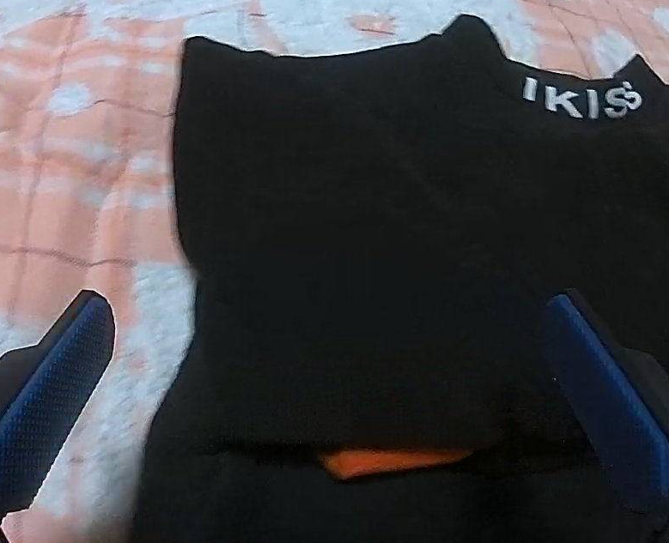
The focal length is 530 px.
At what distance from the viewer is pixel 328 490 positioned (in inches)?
6.34

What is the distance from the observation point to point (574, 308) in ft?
0.348

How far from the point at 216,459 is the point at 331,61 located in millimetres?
180

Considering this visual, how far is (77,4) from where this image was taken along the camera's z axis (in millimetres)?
240

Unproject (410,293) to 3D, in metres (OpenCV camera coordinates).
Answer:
(0.025, 0.008, 0.177)

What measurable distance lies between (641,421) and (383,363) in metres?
0.096

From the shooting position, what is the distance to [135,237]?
191 millimetres

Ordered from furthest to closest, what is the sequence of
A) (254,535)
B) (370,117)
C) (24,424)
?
(370,117) > (254,535) > (24,424)

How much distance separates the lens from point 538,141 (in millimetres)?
232

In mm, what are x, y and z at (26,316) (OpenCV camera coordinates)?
(-108, 21, 166)

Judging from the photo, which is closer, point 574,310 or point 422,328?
point 574,310

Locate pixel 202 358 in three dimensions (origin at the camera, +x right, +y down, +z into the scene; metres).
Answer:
(-0.041, 0.028, 0.163)

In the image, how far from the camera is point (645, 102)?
27.6 centimetres

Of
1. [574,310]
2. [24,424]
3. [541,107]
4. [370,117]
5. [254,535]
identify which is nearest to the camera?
[24,424]

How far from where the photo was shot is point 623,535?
167 mm

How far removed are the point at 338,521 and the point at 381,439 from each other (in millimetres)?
35

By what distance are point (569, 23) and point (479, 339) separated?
273 mm

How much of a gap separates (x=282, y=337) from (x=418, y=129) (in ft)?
0.375

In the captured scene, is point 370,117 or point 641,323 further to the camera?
point 370,117

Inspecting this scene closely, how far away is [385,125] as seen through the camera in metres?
0.217

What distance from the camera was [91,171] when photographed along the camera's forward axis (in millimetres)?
195

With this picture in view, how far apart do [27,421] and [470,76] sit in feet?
0.790

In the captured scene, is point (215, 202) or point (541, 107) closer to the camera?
point (215, 202)
